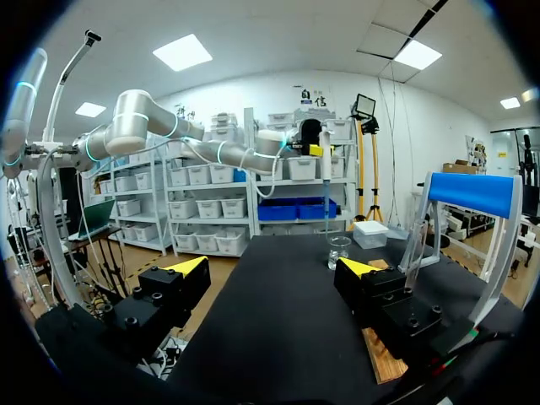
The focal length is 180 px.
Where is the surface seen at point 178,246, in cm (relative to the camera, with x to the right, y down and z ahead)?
(-129.8, 67.0, 212.2)

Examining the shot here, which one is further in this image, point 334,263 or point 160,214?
point 160,214

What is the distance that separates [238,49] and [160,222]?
2746 mm

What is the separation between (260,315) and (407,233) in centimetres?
59.2

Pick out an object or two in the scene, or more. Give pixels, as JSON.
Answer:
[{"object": "beaker", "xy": [339, 251]}]

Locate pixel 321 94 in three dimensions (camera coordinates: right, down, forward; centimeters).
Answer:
(70.1, -149.1, 221.0)

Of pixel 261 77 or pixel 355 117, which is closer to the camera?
pixel 355 117

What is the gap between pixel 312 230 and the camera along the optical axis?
7.056 feet

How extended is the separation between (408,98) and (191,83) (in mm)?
3699

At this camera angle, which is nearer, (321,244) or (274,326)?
(274,326)

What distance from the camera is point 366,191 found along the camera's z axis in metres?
2.283

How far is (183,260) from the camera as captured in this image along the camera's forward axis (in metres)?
2.029

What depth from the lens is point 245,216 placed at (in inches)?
82.18

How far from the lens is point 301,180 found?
5.996ft

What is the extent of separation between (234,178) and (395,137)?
245.0cm

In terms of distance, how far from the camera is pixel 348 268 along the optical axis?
0.279ft

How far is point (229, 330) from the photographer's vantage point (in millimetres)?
252

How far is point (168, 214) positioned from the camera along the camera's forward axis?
207.6 centimetres
